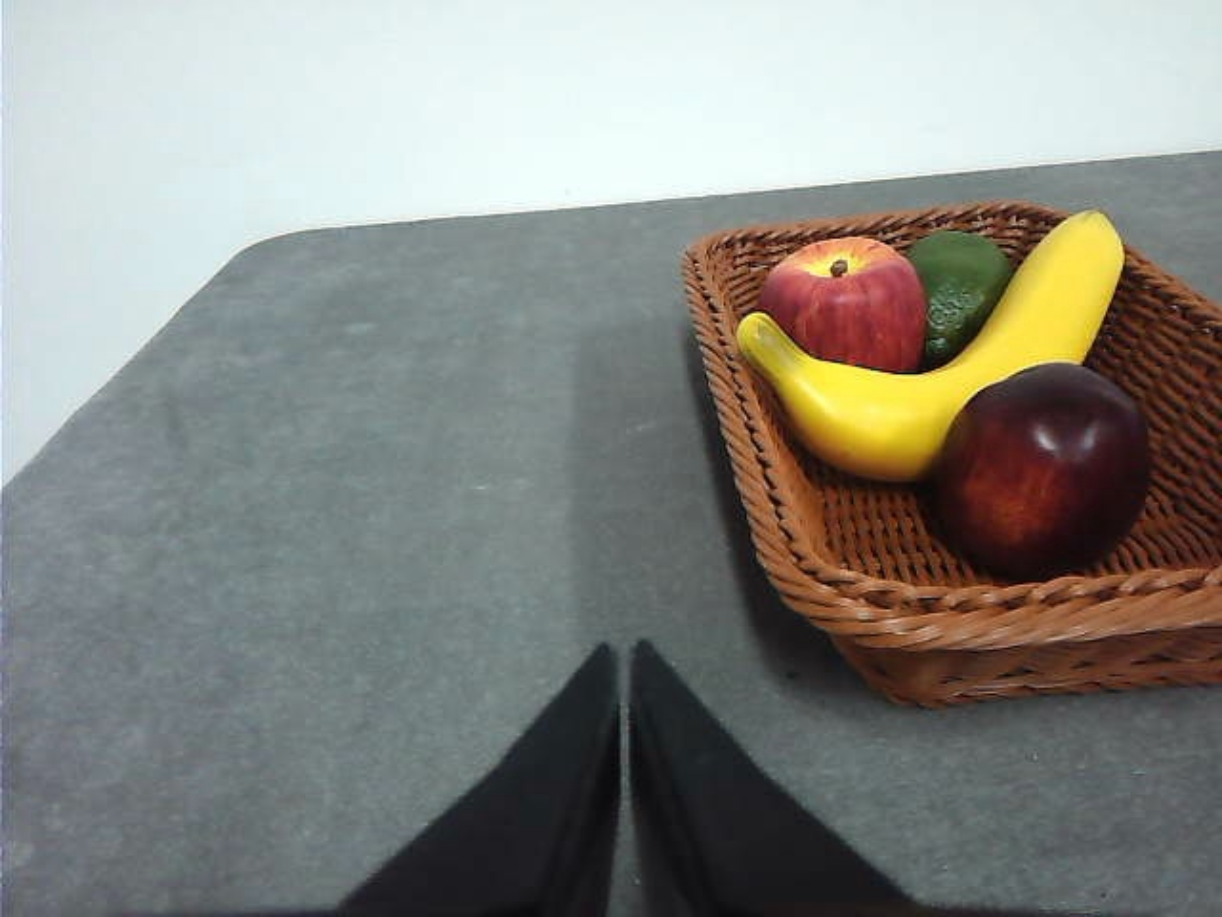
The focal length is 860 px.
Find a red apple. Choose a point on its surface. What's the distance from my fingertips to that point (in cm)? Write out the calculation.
Where the fingertips would meet: at (632, 668), depth: about 12.3 cm
Red apple: at (846, 297), depth: about 33.7 cm
Forward = object depth - fingertip depth = 33.7 - 12.3 = 21.4 cm
Right of the fingertips: about 8.5 cm
Down from the fingertips: about -9.3 cm
Straight-line distance = sqrt(forward^2 + right^2 + down^2) = sqrt(21.4^2 + 8.5^2 + (-9.3)^2) = 24.8 cm
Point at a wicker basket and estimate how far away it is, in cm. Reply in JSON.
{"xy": [930, 631], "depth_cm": 20.6}
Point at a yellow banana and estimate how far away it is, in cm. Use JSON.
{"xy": [875, 425], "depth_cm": 30.4}
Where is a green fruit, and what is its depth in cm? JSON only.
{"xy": [965, 272], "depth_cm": 38.5}
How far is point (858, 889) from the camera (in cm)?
6.8
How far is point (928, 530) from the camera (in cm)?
31.4
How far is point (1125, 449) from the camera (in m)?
0.26
